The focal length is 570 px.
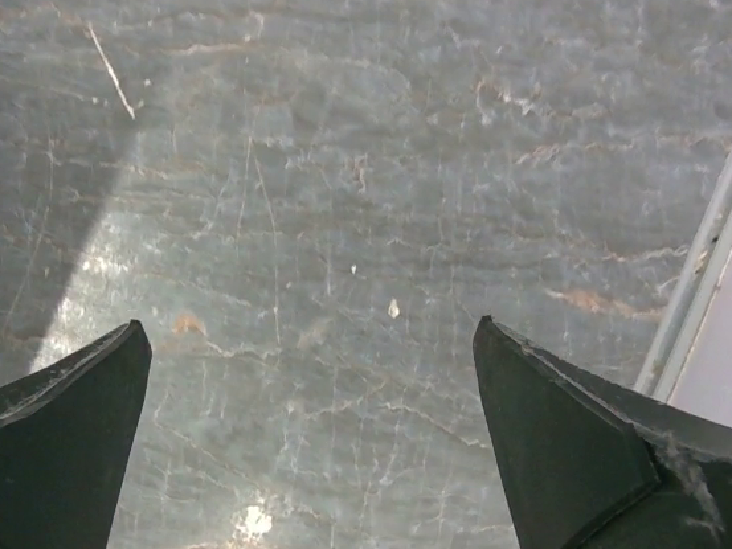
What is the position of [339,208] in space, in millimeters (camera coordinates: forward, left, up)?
(349, 17, 40)

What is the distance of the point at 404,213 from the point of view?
1.154ft

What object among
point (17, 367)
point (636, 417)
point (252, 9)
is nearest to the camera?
point (636, 417)

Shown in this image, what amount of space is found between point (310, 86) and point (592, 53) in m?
0.177

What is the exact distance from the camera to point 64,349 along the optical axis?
333mm

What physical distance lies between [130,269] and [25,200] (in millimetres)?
80

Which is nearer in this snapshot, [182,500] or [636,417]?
[636,417]

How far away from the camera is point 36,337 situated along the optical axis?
1.090 feet

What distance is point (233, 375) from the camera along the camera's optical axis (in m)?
0.338

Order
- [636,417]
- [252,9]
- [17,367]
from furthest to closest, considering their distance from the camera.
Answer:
1. [252,9]
2. [17,367]
3. [636,417]

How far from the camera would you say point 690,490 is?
66 mm

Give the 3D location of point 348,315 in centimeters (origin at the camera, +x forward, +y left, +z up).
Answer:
(34.5, 1.1, -2.5)

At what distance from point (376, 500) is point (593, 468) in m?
0.274

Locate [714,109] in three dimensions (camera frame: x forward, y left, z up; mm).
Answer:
(369, -213, 102)

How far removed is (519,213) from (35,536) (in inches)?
12.48

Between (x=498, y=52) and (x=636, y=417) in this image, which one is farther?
(x=498, y=52)

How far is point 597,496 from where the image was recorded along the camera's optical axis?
87mm

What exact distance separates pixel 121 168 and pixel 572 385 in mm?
317

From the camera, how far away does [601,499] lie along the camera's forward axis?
0.086 m

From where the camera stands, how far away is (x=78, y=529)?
0.331ft

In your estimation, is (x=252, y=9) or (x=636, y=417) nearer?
(x=636, y=417)

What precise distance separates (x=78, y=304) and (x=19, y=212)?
70mm

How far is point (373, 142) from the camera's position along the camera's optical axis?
35.4 centimetres
